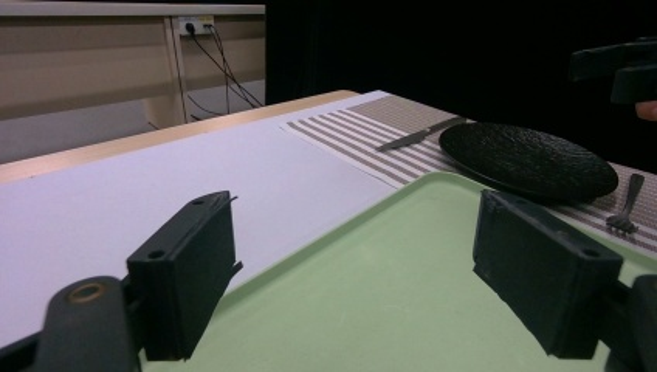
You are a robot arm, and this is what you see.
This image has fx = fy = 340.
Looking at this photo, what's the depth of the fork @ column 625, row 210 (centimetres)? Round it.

Somewhere near 37 cm.

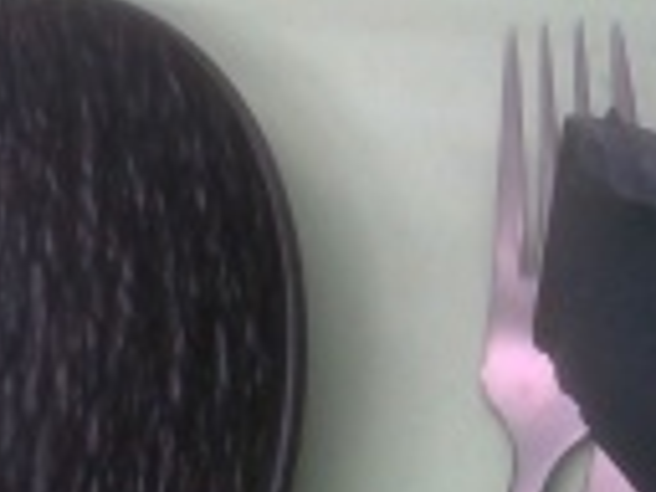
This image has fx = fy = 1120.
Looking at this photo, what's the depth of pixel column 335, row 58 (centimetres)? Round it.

Somewhere near 23 cm.

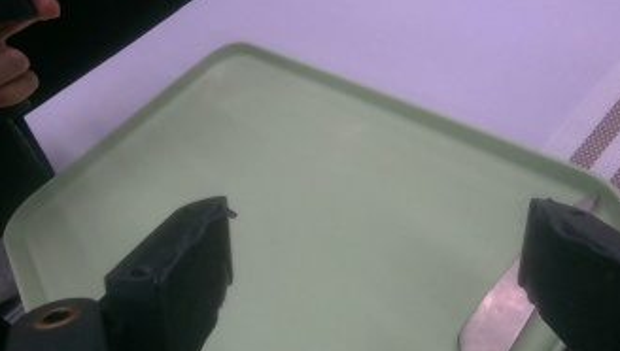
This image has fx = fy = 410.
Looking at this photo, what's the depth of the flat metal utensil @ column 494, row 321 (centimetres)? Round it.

Somewhere near 17 cm.

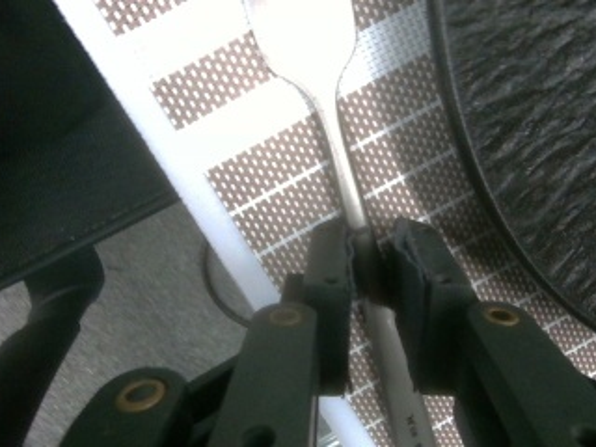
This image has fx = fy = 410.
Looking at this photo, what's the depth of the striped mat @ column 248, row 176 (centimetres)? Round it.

Somewhere near 10 cm.

